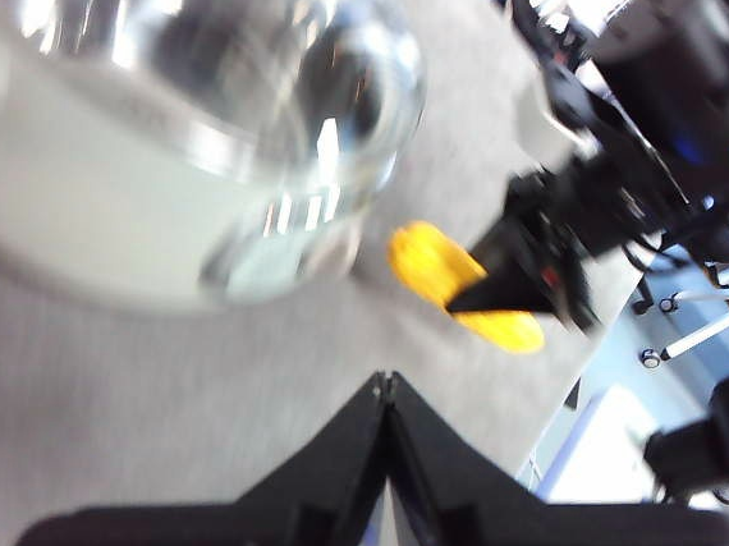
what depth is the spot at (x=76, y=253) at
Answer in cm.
26
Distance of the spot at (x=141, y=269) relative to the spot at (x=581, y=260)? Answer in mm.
237
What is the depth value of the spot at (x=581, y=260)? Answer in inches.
13
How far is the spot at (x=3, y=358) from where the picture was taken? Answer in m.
0.27
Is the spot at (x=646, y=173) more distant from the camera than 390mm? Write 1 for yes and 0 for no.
0
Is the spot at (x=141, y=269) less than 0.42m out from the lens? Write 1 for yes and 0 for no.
1
